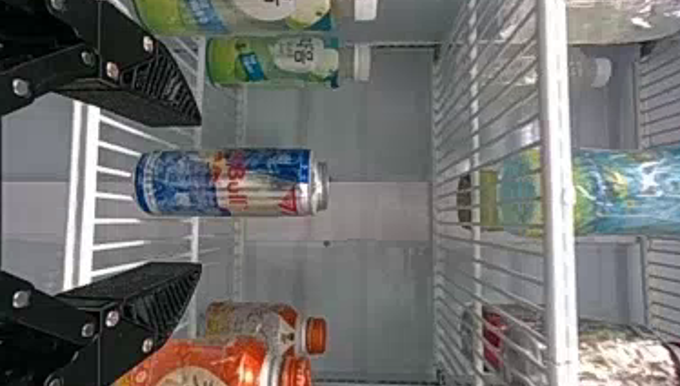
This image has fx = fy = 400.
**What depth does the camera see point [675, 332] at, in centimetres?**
Estimated at 50.9 centimetres.

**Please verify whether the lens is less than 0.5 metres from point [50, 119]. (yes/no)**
No

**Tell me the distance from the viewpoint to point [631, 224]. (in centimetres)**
Estimated at 27.2 centimetres.

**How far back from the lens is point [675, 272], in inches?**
20.1 inches or so.

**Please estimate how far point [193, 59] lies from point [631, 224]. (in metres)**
Somewhere around 0.420 metres.

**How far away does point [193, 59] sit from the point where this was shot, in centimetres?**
It's 41.9 centimetres away.

